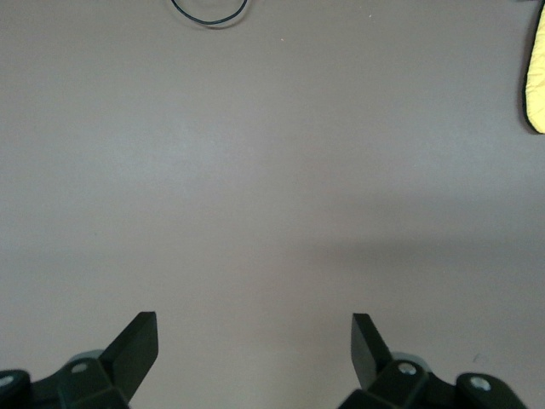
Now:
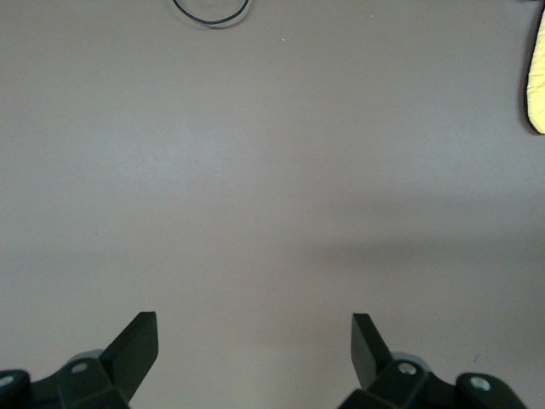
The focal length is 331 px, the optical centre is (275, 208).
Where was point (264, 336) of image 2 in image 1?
[263, 337]
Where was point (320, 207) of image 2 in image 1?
[319, 207]
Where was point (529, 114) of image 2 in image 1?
[528, 113]
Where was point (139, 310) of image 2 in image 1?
[139, 310]
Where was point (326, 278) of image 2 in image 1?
[325, 278]
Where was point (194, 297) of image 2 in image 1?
[194, 298]
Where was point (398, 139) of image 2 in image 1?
[397, 139]
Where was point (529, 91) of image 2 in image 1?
[527, 90]
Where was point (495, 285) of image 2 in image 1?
[494, 284]
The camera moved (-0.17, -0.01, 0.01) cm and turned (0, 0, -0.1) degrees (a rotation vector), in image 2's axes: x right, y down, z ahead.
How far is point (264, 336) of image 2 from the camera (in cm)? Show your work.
In image 1: (263, 337)
Lens distortion: small
With the camera's turn undone = (263, 337) rotated by (0, 0, 0.1) degrees = (263, 337)
Shift in x = 263 − 264 = -1 px, too small to triangulate
Estimated depth ≈ 62.2 cm
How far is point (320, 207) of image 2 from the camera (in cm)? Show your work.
In image 1: (319, 207)
Lens distortion: small
With the camera's turn undone = (319, 207) rotated by (0, 0, 0.1) degrees = (319, 207)
Shift in x = 319 − 320 = -1 px, too small to triangulate
Estimated depth ≈ 59.5 cm
